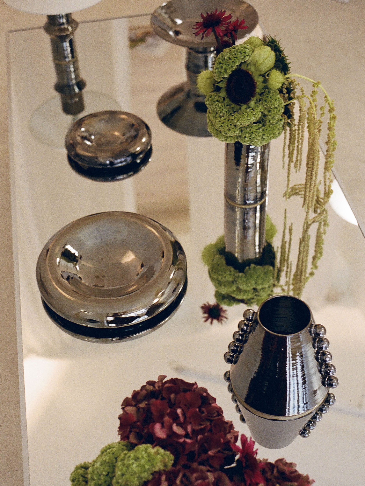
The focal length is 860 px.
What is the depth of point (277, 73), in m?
1.32
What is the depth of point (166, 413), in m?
1.18
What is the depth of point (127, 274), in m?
1.44
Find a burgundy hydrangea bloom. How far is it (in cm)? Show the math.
Location: (178, 423)
Edges: (124, 399), (231, 444)
Apparent span = sqrt((231 - 124)^2 + (444 - 399)^2) = 116 px
Actual span: about 16.0 cm
Distance = focal length * actual span / apparent span = 860 * 16.0 / 116 = 118.6 cm
